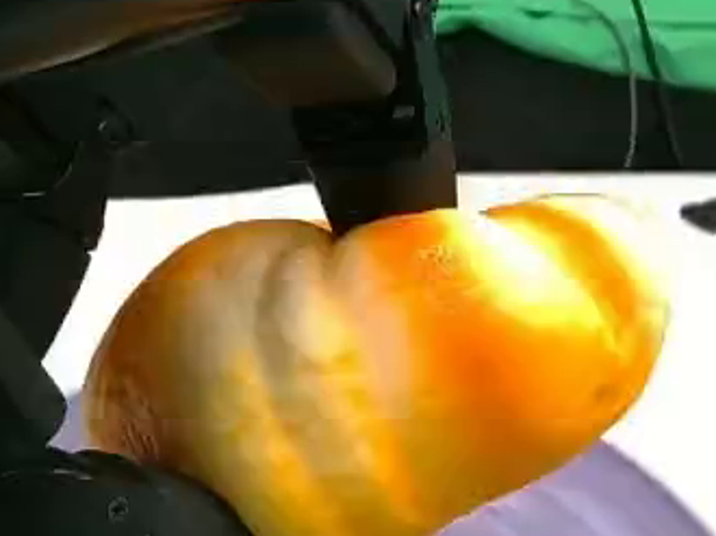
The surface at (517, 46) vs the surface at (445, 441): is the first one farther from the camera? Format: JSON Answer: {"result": true}
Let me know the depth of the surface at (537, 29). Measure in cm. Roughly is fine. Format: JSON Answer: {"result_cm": 52}
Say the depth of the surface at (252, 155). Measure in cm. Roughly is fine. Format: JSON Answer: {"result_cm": 50}
